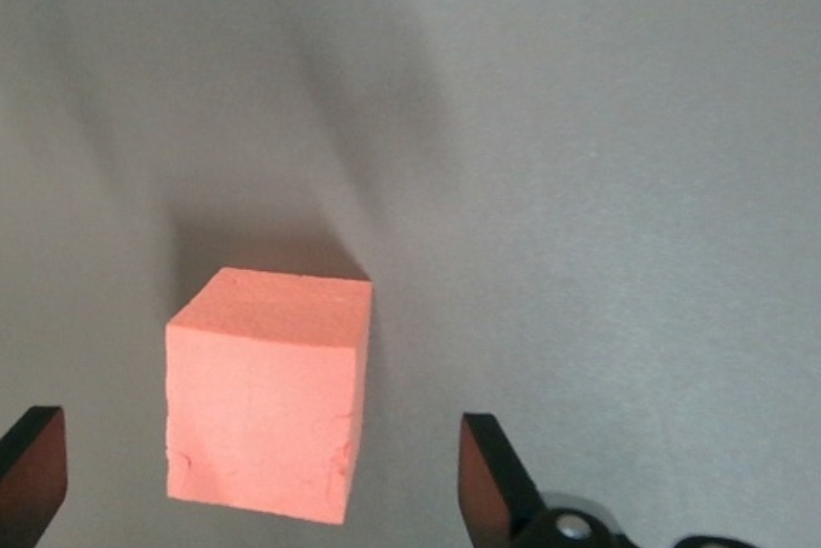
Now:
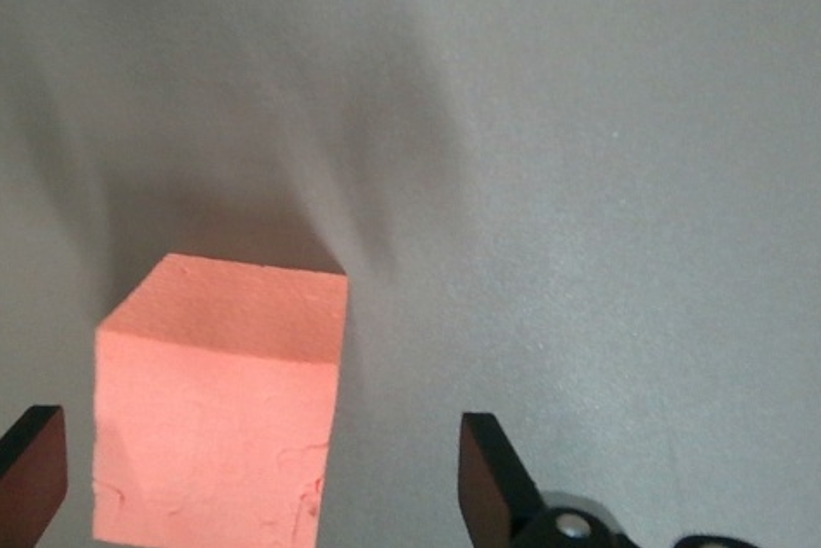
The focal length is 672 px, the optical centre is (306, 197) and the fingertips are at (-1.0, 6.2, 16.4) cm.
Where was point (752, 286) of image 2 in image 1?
[729, 282]
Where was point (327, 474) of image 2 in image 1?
[358, 447]
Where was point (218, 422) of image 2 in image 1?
[263, 398]
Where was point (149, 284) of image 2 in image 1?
[207, 291]
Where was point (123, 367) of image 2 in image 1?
[187, 355]
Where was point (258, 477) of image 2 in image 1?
[296, 443]
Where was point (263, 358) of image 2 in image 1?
[297, 346]
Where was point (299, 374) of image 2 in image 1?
[326, 357]
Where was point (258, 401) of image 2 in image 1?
[294, 381]
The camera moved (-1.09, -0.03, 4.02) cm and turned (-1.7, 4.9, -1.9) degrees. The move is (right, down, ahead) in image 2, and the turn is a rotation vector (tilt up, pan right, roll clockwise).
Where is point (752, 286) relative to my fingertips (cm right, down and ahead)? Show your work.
Same point in image 1: (729, 282)
Lens distortion: small
Without the rotation = (729, 282) rotated by (1.7, -4.9, 1.9) degrees = (649, 271)
Disparity in x = 649 - 752 = -103 px
Pixels from centre = 649 - 306 = 343 px
Depth = (focal length · move right - pixels from centre · move ahead) / disparity = (672 · (-1.09) - 343 · 4.02) / (-103) = (-732.48 - 1378.86) / (-103) = -2111.34 / (-103) = 20.5 cm
Right of the camera ≈ 13.8 cm
Down from the camera ≈ 2.7 cm
From the fingertips = (right, down, depth) - fingertips = (13.8, 2.7, 20.5) - (-1.0, 6.2, 16.4) = (14.8, -3.5, 4.1) cm
Is that point where the fingertips would close? no
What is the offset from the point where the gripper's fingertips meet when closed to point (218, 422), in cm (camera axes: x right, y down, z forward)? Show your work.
Same point in image 1: (263, 398)
Lens distortion: small
Without the rotation = (263, 398) rotated by (1.7, -4.9, 1.9) degrees = (199, 376)
Disparity in y = 376 - 422 = -46 px
Pixels from centre = 376 - 197 = 179 px
Depth = (focal length · move down - pixels from centre · move ahead) / disparity = (672 · (-0.03) - 179 · 4.02) / (-46) = (-20.16 - 719.58) / (-46) = -739.74 / (-46) = 16.1 cm
Right of the camera = (x - centre x) · depth / focal length = (218 - 306) · 16.1 / 672 = -2.1 cm
Down from the camera = (y - centre y) · depth / focal length = (422 - 197) · 16.1 / 672 = 5.4 cm
From the fingertips = (right, down, depth) - fingertips = (-2.1, 5.4, 16.1) - (-1.0, 6.2, 16.4) = (-1.1, -0.8, -0.3) cm
Is that point where the fingertips would close? yes
